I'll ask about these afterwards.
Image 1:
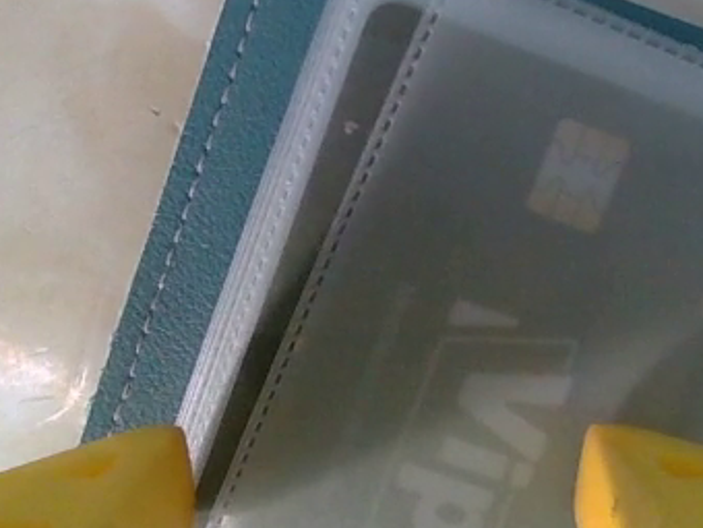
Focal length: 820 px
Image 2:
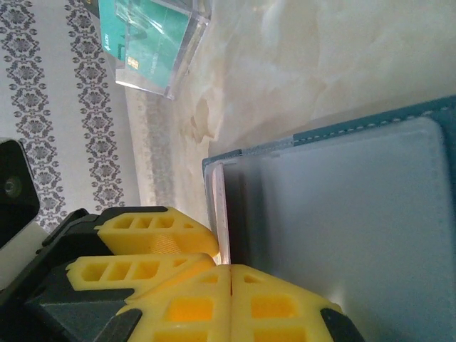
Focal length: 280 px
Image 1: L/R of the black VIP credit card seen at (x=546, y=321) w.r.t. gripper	right
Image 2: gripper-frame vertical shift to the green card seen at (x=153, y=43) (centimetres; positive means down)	-7.0
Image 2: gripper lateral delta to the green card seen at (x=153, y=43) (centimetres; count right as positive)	-4.8
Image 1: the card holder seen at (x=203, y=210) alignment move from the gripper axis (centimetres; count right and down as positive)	(-2.2, -2.5)
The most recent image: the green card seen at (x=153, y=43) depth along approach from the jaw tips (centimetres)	12.8
